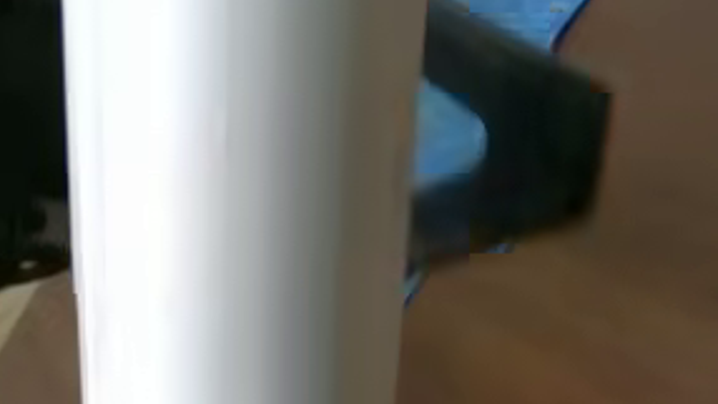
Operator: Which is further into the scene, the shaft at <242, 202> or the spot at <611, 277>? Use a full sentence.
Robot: Of the shaft at <242, 202> and the spot at <611, 277>, the more distant from the viewpoint is the spot at <611, 277>.
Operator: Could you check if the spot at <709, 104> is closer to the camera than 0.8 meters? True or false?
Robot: True
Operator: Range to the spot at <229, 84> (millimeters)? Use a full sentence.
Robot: The camera is separated from the spot at <229, 84> by 54 millimeters.
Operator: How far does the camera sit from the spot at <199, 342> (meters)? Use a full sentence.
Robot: The spot at <199, 342> appears at a camera distance of 0.057 meters.
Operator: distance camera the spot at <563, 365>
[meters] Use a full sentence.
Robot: From where the picture was taken, the spot at <563, 365> is about 0.381 meters away.
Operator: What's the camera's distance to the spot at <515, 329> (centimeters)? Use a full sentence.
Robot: The spot at <515, 329> appears at a camera distance of 40.7 centimeters.
